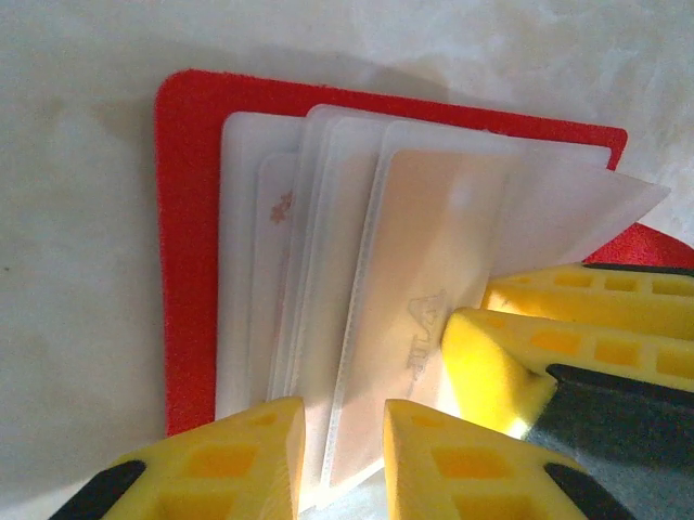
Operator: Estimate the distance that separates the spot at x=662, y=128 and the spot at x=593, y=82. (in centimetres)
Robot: 6.7 centimetres
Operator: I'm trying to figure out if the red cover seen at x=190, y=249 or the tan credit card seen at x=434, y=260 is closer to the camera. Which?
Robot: the red cover
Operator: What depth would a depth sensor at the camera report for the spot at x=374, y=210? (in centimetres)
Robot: 8.4 centimetres
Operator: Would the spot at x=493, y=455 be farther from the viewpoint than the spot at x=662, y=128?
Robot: no
